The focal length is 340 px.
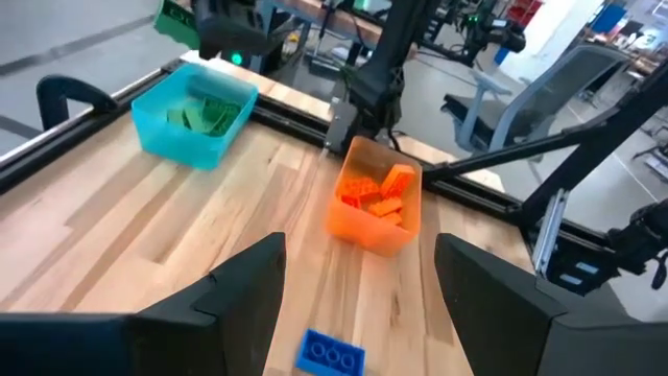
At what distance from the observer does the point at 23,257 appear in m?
0.319

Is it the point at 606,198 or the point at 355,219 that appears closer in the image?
the point at 355,219

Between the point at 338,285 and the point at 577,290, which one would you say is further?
the point at 577,290

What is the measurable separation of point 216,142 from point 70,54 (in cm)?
235.8

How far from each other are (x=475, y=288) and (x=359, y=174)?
52.6 centimetres

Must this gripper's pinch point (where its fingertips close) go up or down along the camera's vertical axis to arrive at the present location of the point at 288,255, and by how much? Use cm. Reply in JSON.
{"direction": "down", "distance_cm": 6.3}

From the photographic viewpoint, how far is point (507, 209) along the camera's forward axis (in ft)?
2.188

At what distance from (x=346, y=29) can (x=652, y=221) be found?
1308mm

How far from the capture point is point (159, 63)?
93.70 inches

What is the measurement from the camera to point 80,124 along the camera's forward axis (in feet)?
1.477

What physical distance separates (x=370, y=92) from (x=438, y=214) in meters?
0.249

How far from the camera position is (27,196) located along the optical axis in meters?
0.365

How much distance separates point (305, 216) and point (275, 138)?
18.9 centimetres

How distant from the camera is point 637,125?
1.665ft

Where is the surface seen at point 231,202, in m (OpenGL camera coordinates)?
(-0.143, -0.015, -0.462)

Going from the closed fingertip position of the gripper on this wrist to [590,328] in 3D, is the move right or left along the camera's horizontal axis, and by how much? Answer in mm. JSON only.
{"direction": "right", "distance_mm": 30}

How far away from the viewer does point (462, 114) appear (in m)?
2.004

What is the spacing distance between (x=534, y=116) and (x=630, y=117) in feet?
5.008

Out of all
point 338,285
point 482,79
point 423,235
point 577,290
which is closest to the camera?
point 338,285

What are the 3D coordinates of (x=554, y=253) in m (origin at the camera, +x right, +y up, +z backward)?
(0.449, -0.128, -0.689)

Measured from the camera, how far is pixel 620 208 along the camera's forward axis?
123.07 inches

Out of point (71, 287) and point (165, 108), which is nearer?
point (71, 287)

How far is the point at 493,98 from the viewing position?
2.023 metres

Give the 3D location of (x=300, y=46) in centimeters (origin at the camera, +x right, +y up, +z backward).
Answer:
(-29.0, 116.0, -271.0)

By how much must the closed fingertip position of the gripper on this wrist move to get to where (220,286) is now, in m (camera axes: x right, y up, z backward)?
(-0.033, 0.000, 0.042)

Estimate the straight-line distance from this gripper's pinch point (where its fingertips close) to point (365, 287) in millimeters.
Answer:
343

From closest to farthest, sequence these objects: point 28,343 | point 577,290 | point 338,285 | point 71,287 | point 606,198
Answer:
point 28,343 < point 71,287 < point 338,285 < point 577,290 < point 606,198
